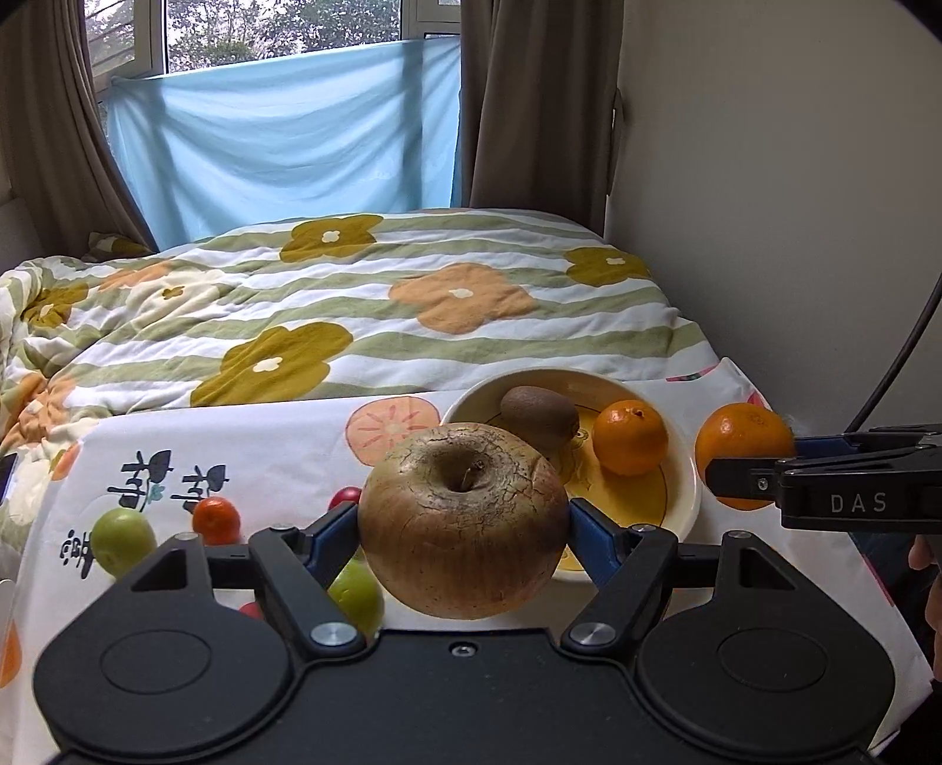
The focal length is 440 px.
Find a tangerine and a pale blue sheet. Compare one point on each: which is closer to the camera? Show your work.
Tangerine: pixel (629, 434), depth: about 30.2 cm
Pale blue sheet: pixel (217, 150), depth: about 116.4 cm
Comparison: 30.2 < 116.4
Closer: tangerine
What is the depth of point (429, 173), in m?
1.427
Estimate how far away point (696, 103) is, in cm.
80.3
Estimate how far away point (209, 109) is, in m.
1.052
